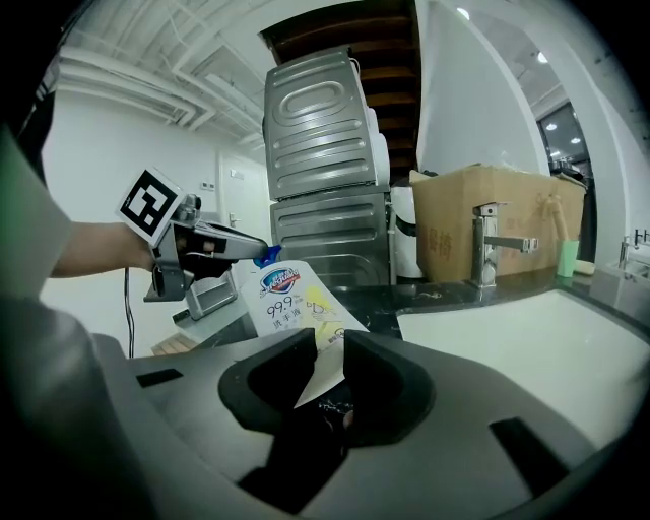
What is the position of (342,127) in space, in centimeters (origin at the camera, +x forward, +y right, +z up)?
(51.9, 6.9, 52.7)

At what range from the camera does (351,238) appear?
604mm

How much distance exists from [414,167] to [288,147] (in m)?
1.965

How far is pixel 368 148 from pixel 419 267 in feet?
2.114

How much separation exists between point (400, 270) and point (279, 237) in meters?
0.986

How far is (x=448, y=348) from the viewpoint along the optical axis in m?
0.153

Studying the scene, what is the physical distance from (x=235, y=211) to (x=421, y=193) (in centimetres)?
244.7

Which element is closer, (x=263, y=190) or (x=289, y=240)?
(x=289, y=240)

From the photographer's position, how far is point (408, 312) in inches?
9.64

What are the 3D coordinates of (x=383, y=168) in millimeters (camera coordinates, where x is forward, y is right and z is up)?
(547, 231, 355)

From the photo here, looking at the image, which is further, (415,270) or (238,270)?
(238,270)

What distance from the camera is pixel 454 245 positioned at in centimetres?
38.3

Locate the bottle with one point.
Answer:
(290,304)

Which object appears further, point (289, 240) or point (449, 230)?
point (289, 240)

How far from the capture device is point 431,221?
52.0 cm

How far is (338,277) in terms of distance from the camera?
0.651 meters

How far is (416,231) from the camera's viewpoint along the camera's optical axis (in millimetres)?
744

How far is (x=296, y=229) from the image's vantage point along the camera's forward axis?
0.658 metres
